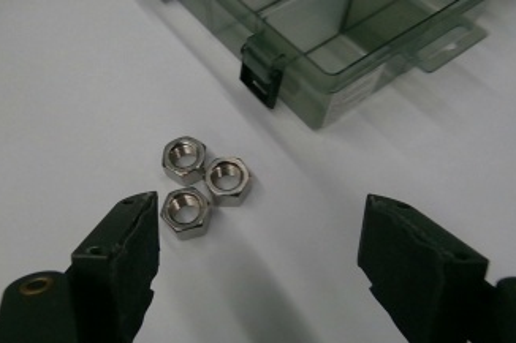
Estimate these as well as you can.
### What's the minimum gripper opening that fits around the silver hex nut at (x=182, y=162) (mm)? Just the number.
20

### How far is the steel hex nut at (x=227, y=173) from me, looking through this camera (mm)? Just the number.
173

